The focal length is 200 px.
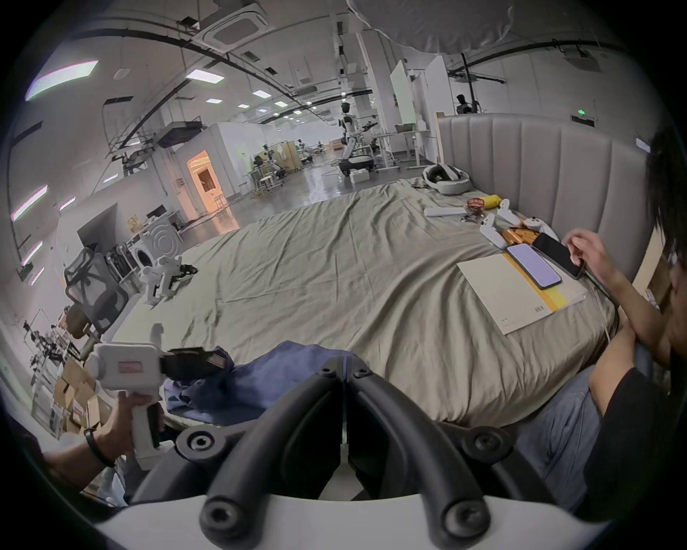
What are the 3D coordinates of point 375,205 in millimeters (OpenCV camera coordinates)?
(140, -298, 841)

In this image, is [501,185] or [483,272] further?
[501,185]

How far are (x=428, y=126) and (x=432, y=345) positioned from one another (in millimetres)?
3997

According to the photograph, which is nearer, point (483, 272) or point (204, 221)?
point (483, 272)

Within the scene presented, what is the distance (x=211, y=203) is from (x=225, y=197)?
65.3cm

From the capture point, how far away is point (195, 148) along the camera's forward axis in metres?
5.18

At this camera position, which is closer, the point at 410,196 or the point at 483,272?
the point at 483,272

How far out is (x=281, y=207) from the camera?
3545 mm

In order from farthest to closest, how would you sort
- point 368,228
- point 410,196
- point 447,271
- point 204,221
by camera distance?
point 204,221, point 410,196, point 368,228, point 447,271

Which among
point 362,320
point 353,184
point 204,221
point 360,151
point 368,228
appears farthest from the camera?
point 204,221

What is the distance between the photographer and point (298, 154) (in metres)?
6.10

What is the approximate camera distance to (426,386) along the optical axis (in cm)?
25.6

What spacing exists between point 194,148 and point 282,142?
3.43m

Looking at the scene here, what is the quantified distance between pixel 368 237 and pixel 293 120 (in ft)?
25.00

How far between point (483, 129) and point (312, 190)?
3.79 metres

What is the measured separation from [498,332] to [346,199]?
92.9cm

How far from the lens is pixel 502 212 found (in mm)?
529

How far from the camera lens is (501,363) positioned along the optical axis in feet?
0.77

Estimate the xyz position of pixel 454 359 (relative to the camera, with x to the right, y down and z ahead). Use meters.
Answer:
(0.173, 0.132, 0.272)

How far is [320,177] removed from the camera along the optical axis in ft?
15.78

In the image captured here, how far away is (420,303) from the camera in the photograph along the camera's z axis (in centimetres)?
38.0

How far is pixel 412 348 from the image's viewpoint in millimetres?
311

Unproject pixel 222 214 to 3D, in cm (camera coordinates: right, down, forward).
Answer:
(-350.5, -175.2, 507.4)
